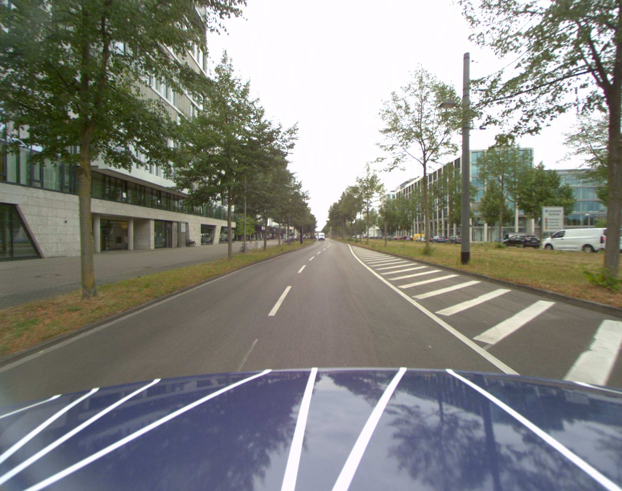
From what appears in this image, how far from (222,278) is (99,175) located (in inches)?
831

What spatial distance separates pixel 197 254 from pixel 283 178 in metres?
10.4

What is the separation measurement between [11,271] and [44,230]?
21.6 ft

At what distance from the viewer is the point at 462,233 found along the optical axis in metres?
10.7

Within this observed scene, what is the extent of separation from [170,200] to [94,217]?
10845mm

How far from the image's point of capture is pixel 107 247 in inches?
1027

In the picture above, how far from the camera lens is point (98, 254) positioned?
22234 millimetres

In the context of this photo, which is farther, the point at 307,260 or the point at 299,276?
the point at 307,260

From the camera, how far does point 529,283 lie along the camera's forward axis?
23.8 ft

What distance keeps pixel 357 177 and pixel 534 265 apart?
25.3 m

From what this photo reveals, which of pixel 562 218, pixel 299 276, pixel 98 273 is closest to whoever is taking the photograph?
pixel 299 276

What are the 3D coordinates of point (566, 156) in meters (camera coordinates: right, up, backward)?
(16.40, 5.74, -16.38)

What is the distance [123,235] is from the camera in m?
29.5

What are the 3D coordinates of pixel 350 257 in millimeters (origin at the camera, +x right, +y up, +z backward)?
(2903, -833, -19062)

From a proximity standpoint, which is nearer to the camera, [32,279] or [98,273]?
[32,279]

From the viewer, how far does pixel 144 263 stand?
17.2 m

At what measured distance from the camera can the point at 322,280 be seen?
9.55m

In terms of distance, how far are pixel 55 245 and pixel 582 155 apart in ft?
116

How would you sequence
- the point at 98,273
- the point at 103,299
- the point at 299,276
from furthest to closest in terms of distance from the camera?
the point at 98,273
the point at 299,276
the point at 103,299

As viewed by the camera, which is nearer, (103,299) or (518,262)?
(103,299)

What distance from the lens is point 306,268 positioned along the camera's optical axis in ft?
43.0

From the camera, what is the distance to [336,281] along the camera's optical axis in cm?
924

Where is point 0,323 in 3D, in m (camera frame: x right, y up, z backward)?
(-5.85, -1.47, -5.09)
